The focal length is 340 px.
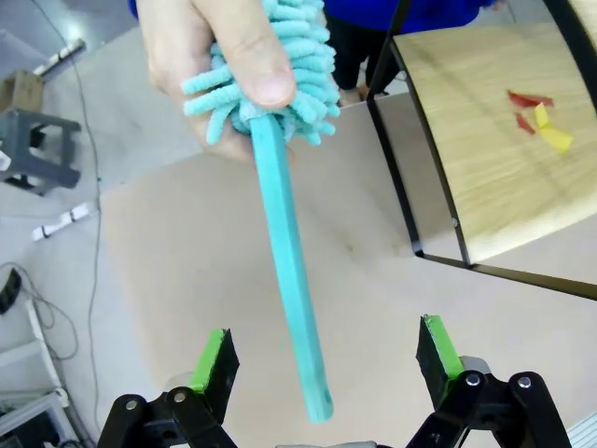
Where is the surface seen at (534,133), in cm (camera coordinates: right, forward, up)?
(20.2, 23.6, 8.3)

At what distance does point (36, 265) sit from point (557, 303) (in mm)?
1989

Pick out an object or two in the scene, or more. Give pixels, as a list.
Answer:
- fluffy teal plastic-handled duster (284, 233)

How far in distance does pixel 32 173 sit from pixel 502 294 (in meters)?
1.604

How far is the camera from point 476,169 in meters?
0.241

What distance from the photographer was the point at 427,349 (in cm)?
12.7

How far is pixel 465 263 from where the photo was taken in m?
0.246

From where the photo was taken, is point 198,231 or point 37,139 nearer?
point 198,231

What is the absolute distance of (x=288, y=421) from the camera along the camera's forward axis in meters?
0.411

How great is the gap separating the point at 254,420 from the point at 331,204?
12.23 inches

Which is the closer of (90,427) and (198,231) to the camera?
(198,231)

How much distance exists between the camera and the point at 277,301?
16.22 inches

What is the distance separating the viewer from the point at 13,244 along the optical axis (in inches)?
54.15

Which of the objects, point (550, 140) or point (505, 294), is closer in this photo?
point (550, 140)

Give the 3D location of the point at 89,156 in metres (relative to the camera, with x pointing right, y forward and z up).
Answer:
(-1.023, 1.380, 0.351)

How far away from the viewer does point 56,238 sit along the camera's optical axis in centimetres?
134.4

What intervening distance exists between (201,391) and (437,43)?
29.6 cm

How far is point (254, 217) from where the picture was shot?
0.415 meters
